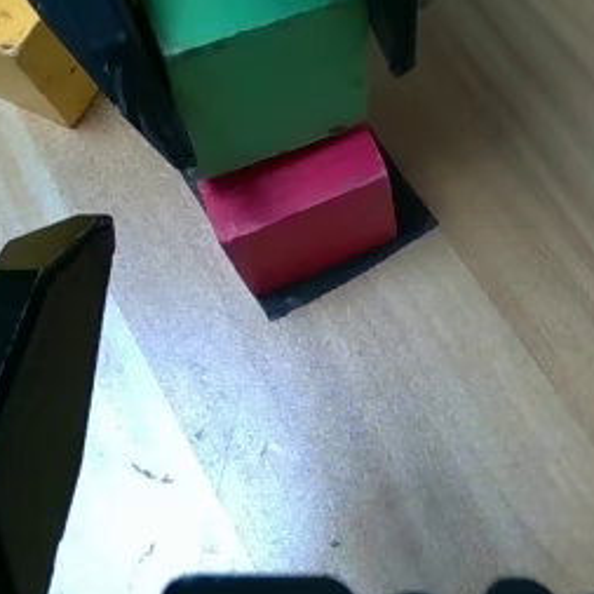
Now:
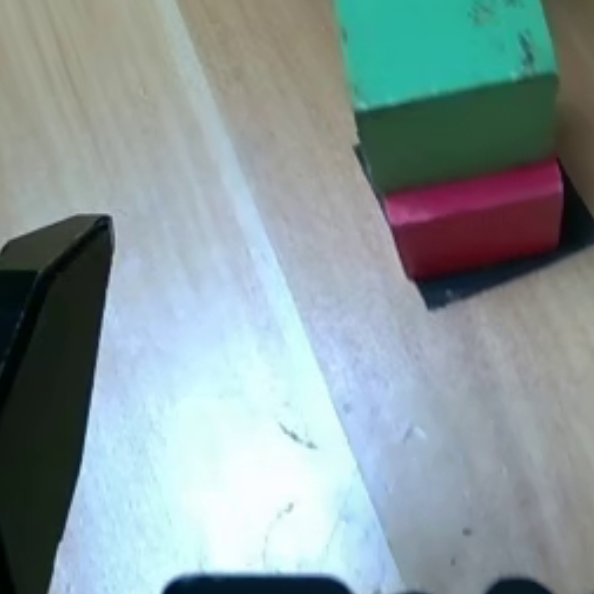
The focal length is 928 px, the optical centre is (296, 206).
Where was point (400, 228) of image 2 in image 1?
[231, 243]
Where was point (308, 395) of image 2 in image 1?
[157, 428]
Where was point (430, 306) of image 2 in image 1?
[271, 316]
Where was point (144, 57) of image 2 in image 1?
out of view
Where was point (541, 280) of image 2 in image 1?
[380, 274]
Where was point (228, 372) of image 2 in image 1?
hidden
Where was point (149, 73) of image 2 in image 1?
out of view
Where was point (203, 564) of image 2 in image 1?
out of view
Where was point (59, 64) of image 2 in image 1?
out of view
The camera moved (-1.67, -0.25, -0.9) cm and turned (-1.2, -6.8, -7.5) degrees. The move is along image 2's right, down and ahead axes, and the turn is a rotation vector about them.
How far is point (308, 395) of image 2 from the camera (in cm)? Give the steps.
Match in image 1: (157, 428)
Lens distortion: small
Corrected for the turn = (157, 428) rotated by (1.2, 6.8, 7.5) degrees = (242, 392)
Disparity in x = 242 - 308 = -66 px
Pixels from centre = 242 - 296 = -54 px
Depth = (focal length * move right - pixels from centre * move ahead) / disparity = (928 * (-1.67) - (-54) * (-0.9)) / (-66) = (-1549.76 - 48.6) / (-66) = -1598.36 / (-66) = 24.2 cm
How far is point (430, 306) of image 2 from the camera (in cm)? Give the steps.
Match in image 1: (271, 316)
Lens distortion: small
Corrected for the turn = (271, 316) rotated by (1.2, 6.8, 7.5) degrees = (368, 300)
Disparity in x = 368 - 430 = -62 px
Pixels from centre = 368 - 296 = 72 px
Depth = (focal length * move right - pixels from centre * move ahead) / disparity = (928 * (-1.67) - 72 * (-0.9)) / (-62) = (-1549.76 - (-64.8)) / (-62) = -1484.96 / (-62) = 24.0 cm
